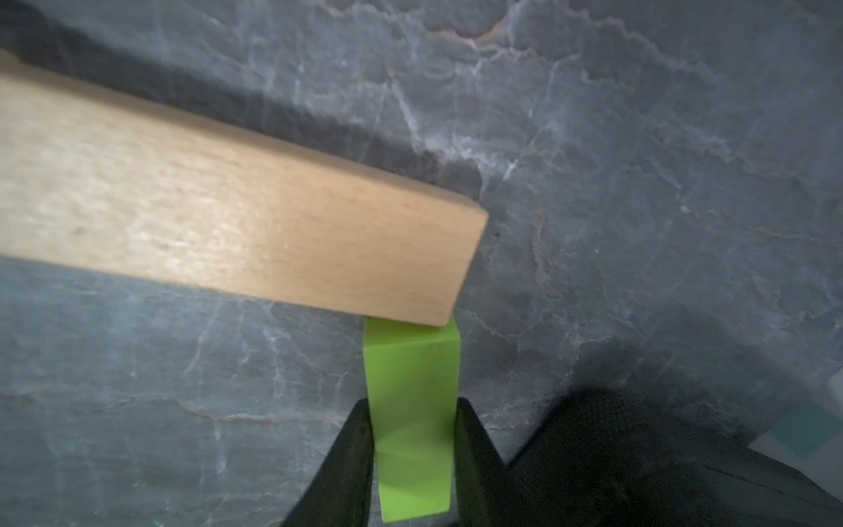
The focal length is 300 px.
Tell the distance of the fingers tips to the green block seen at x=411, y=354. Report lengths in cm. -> Approximately 3.3 centimeters
